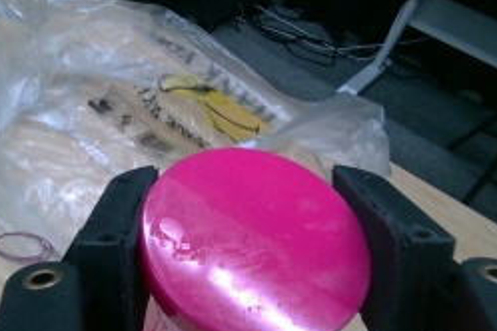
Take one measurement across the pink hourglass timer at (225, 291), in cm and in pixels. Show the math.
Actual size ≈ 3.3 cm
Opposite edges: (144, 267), (343, 326)
Apparent size = √((343 − 144)² + (326 − 267)²) = 208 px
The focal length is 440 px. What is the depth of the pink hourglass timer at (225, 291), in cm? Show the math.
Distance from the camera = focal length × actual size ÷ apparent size = 440 × 3.3 ÷ 208 = 7.0 cm
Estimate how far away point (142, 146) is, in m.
0.397
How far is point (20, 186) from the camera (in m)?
0.327
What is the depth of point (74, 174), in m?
0.354
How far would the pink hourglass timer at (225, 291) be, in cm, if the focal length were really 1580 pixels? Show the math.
Distance from the camera = focal length × actual size ÷ apparent size = 1580 × 3.3 ÷ 208 = 25.1 cm
